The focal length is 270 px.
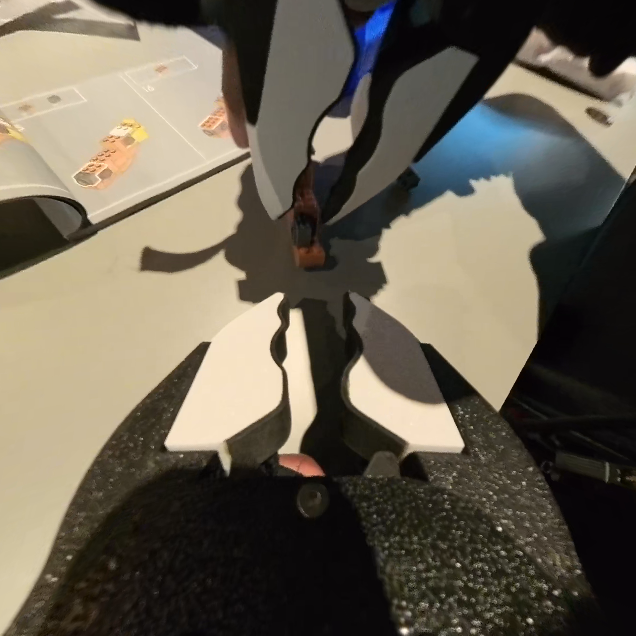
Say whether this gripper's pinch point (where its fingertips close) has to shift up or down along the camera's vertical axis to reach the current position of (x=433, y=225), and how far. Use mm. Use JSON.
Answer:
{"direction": "up", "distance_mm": 64}

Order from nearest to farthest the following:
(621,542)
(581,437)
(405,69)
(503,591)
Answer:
1. (503,591)
2. (405,69)
3. (621,542)
4. (581,437)

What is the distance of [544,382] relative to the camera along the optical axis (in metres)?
0.167

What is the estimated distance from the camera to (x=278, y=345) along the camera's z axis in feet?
0.325

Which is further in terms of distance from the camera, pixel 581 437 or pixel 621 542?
pixel 581 437

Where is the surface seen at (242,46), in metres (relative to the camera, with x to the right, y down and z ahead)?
(-0.022, -0.078, 0.077)

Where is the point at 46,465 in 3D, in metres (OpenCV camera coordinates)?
(-0.123, 0.067, 0.120)

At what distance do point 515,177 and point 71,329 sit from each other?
367mm

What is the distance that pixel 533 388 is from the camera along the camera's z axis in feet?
0.557

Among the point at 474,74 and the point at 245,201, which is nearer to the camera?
the point at 474,74

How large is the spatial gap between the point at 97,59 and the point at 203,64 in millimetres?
84

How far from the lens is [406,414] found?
0.226 ft

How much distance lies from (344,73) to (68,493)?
0.200 meters

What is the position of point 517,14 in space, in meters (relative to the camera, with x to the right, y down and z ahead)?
(0.062, -0.094, 0.083)

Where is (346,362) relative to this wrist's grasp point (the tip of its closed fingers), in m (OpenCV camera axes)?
(0.018, 0.038, 0.018)

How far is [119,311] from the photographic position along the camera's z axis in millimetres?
150

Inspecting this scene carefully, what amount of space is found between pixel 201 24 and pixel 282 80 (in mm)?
82

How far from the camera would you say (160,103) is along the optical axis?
210 mm

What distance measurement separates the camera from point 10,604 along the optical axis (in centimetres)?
10.3

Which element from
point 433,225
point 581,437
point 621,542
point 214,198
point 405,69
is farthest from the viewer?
point 433,225

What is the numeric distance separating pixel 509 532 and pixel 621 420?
0.456 ft

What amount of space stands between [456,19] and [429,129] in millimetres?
32

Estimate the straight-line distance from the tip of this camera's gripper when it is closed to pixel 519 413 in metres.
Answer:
0.145

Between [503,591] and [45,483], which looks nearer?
[503,591]

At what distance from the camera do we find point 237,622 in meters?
0.036

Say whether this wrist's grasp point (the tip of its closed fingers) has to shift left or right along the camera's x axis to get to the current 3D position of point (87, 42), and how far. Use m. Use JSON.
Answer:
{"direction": "left", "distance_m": 0.196}

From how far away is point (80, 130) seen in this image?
0.615ft
